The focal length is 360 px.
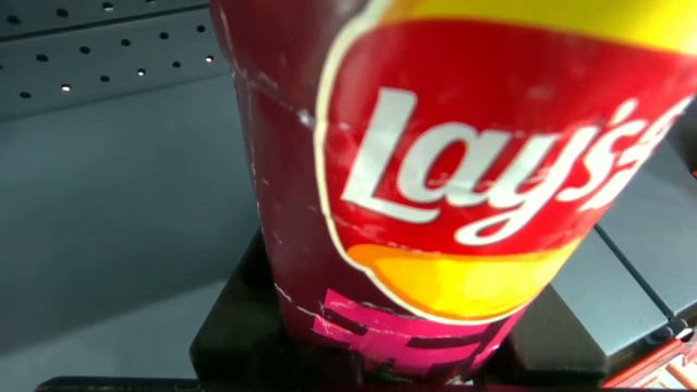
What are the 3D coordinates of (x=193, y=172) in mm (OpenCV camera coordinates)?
(-103, -19, 236)

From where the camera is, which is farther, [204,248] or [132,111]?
[132,111]

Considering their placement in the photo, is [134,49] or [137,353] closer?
[137,353]

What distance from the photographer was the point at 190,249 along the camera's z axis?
0.693 ft

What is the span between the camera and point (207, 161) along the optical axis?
0.24 m

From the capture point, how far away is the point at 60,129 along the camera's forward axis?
0.794ft

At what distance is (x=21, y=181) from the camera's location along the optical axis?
0.22 meters

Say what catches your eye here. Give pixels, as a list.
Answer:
- can [437, 163]

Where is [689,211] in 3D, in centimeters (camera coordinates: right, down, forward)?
(24.7, 0.7, 25.4)

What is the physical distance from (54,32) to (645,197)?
0.41 m

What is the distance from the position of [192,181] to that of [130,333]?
0.10m

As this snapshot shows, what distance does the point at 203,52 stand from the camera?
0.27 m

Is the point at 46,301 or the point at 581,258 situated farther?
the point at 581,258

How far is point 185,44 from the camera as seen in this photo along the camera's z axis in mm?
255

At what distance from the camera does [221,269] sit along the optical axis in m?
0.21

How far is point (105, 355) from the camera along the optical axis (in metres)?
0.18

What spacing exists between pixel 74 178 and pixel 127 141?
0.04 metres

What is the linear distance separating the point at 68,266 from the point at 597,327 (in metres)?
0.31
